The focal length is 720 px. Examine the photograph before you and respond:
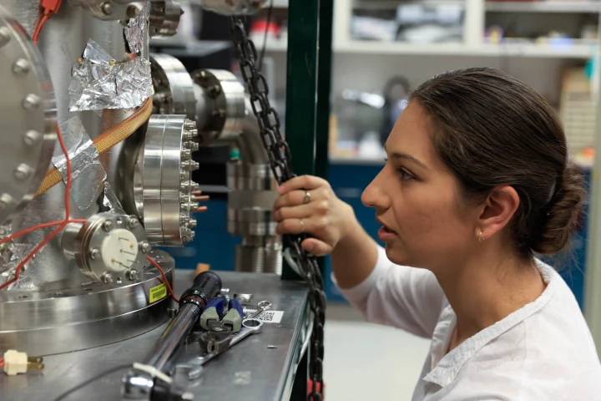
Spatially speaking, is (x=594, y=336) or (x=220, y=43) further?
(x=220, y=43)

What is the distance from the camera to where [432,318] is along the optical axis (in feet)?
4.72

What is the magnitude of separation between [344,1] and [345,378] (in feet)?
7.02

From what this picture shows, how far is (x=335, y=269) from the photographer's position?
1.42 meters

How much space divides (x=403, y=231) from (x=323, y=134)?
46 cm

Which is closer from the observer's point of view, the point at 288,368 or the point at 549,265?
the point at 288,368

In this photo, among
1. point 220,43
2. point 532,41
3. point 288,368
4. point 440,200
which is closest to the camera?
point 288,368

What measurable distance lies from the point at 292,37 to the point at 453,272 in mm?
454

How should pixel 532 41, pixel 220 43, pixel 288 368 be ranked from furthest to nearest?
pixel 532 41 > pixel 220 43 > pixel 288 368

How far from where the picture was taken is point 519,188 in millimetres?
1027

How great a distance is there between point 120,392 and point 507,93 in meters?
0.67

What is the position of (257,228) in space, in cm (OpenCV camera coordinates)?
(-8, 5, 130)

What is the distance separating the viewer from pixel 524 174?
1.01 metres

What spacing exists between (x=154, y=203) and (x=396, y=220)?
1.21 ft

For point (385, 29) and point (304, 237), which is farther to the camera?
point (385, 29)

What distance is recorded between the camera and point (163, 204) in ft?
2.92

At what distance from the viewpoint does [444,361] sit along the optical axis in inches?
41.5

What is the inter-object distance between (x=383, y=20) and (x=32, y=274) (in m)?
3.76

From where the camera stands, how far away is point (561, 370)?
960mm

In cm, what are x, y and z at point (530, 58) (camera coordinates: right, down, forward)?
(145, -89, 451)

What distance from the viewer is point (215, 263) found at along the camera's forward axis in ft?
13.1

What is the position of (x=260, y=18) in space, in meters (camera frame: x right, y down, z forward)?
(-0.25, -1.11, 4.39)

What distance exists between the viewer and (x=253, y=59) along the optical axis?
43.4 inches
